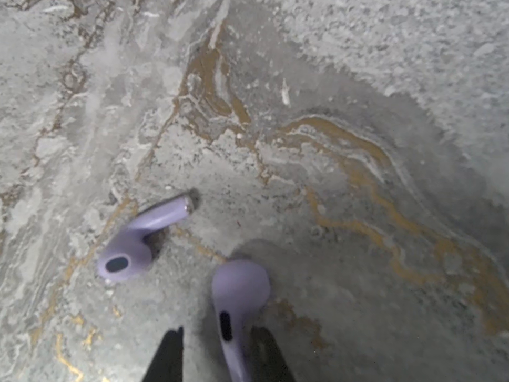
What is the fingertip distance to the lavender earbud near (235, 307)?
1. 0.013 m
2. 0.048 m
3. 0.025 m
1.
